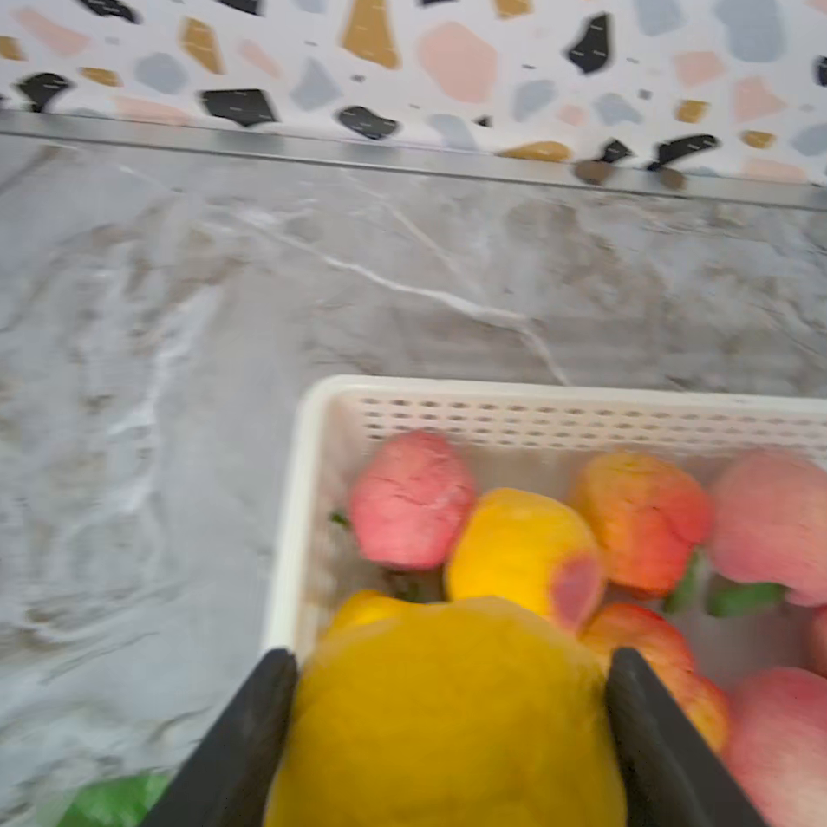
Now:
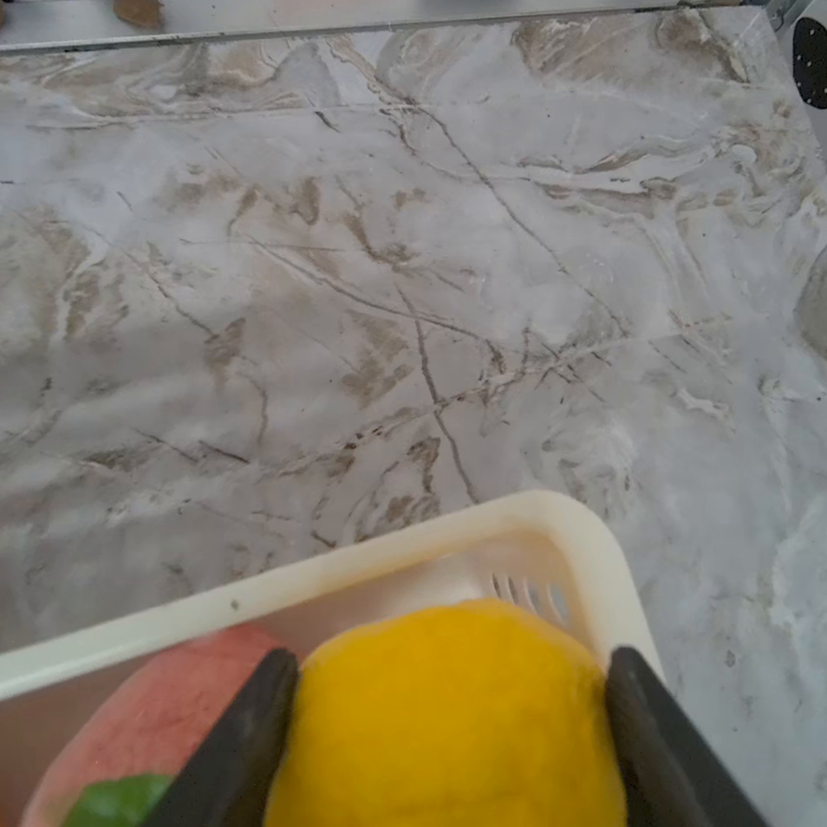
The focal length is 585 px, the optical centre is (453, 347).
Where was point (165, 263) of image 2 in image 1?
[702, 301]
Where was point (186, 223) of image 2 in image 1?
[711, 285]
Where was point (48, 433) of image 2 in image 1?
[653, 363]
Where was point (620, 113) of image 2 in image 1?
out of view
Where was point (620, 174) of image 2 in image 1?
out of view
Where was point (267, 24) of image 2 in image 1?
[739, 197]
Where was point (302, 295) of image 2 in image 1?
[768, 332]
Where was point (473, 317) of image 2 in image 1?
out of view
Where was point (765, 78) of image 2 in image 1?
out of view
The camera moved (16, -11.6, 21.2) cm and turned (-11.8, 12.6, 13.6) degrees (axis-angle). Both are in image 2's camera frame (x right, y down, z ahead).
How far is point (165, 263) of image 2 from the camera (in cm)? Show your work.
In image 1: (702, 301)
Lens distortion: small
Corrected for the turn = (702, 301) rotated by (11.8, -12.6, -13.6) degrees = (538, 141)
Parallax in x = 538 - 165 = 373 px
Pixels from centre = 538 - 453 = 85 px
Depth = (focal length × move right - pixels from centre × move ahead) / parallax = (585 × 16 - 85 × 21.2) / 373 = (9360 - 1802) / 373 = 7558 / 373 = 20.3 cm
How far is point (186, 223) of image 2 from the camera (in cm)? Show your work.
In image 1: (711, 285)
Lens distortion: small
Corrected for the turn = (711, 285) rotated by (11.8, -12.6, -13.6) degrees = (544, 123)
Parallax in x = 544 - 186 = 358 px
Pixels from centre = 544 - 453 = 91 px
Depth = (focal length × move right - pixels from centre × move ahead) / parallax = (585 × 16 - 91 × 21.2) / 358 = (9360 - 1929.2) / 358 = 7430.8 / 358 = 20.8 cm
